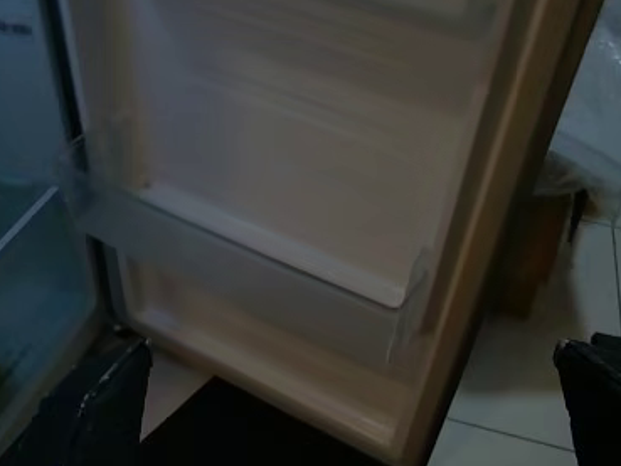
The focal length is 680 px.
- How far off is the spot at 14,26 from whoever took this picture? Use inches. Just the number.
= 28.7
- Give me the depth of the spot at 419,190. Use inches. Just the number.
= 25.7
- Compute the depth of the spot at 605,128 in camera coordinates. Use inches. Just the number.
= 38.2
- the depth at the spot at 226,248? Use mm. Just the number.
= 782
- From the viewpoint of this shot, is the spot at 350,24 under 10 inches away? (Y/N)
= N
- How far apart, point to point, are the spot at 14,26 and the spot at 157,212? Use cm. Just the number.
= 25.2
